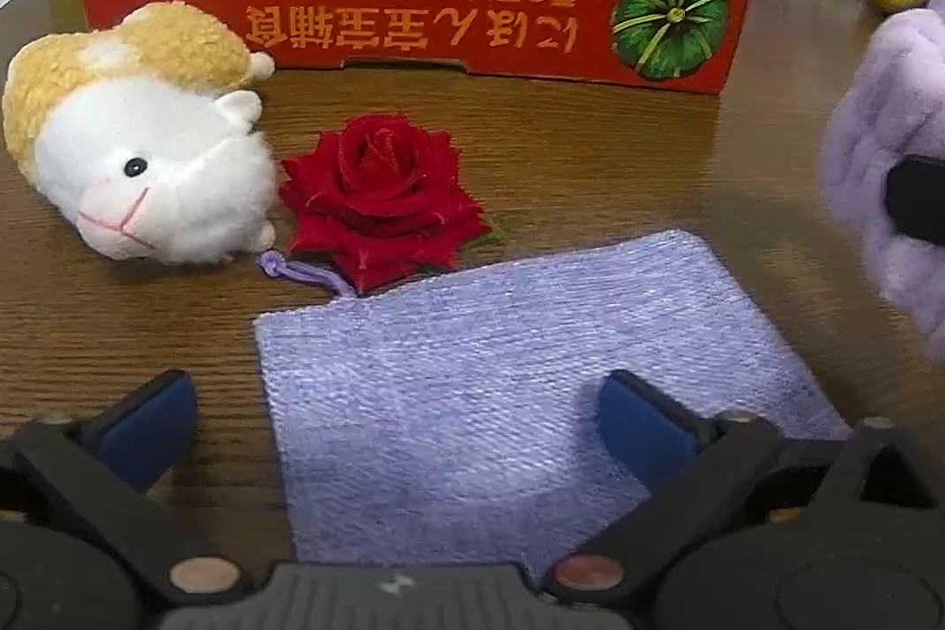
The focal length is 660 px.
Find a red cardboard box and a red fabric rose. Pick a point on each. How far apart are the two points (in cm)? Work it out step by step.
Red cardboard box: pixel (417, 10), depth ≈ 28.5 cm
Red fabric rose: pixel (382, 199), depth ≈ 18.3 cm
Difference in the image plane ≈ 9.0 cm
Depth difference = 28.5 - 18.3 = 10.2 cm
Total distance = √(difference in the image plane² + depth difference²) = √(9.0² + 10.2²) = 13.6 cm
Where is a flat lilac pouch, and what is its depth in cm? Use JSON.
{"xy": [518, 384], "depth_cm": 15.6}
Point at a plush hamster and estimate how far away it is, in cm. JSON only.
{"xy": [135, 146], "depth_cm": 16.9}
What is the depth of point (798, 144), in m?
0.268
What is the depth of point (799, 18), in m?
0.426
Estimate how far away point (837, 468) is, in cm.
7.1
